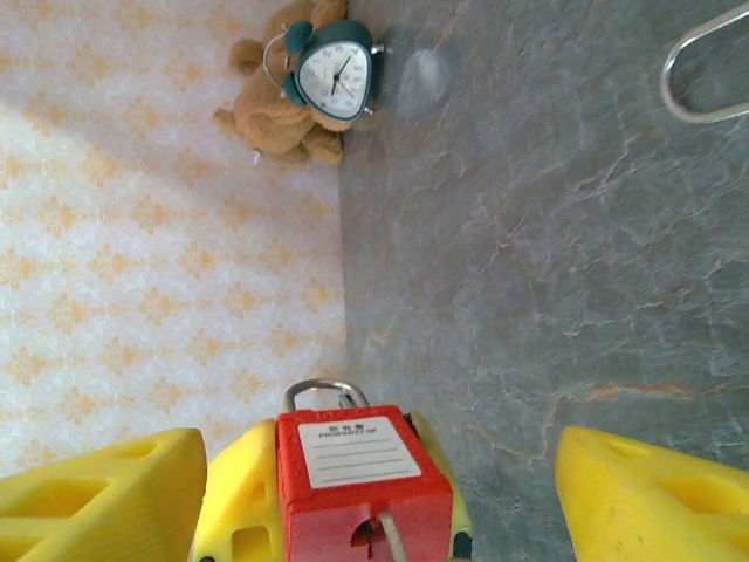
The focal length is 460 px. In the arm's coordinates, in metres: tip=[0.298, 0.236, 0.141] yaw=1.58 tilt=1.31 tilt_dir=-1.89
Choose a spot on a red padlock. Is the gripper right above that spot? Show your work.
Red padlock: pixel (355, 465)
Going straight down, the gripper lands: right of the image
Error right in the image ~ -0.017 m
Error up in the image ~ -0.013 m
Image right, in the arm's axes = (cos(yaw), sin(yaw)) = (cos(1.58), sin(1.58)) = (-0.009, 1.000)
Image up, in the arm's axes = (-sin(yaw), cos(yaw)) = (-1.000, -0.009)
Move = error right * image right + error up * image up = -0.017 * (-0.009, 1.000) + (-0.013) * (-1.000, -0.009) = (0.013, -0.017) m
Goal = tip + move = (0.298, 0.236) + (0.013, -0.017) = (0.311, 0.219) m
Distance to move = sqrt(0.013**2 + (-0.017)**2) = 0.021 m
Lined up (within 0.02 m)? 0.021 >= 0.02, so no
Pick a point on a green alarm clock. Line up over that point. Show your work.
Green alarm clock: pixel (331, 79)
Going straight down, the gripper lands: right of the image
Error right in the image ~ -0.395 m
Error up in the image ~ 0.184 m
Image right, in the arm's axes = (cos(yaw), sin(yaw)) = (cos(1.58), sin(1.58)) = (-0.009, 1.000)
Image up, in the arm's axes = (-sin(yaw), cos(yaw)) = (-1.000, -0.009)
Move = error right * image right + error up * image up = -0.395 * (-0.009, 1.000) + 0.184 * (-1.000, -0.009) = (-0.180, -0.397) m
Goal = tip + move = (0.298, 0.236) + (-0.180, -0.397) = (0.118, -0.161) m
Distance to move = sqrt((-0.180)**2 + (-0.397)**2) = 0.436 m
Lined up to begin with (within 0.02 m)? 0.436 >= 0.02, so no
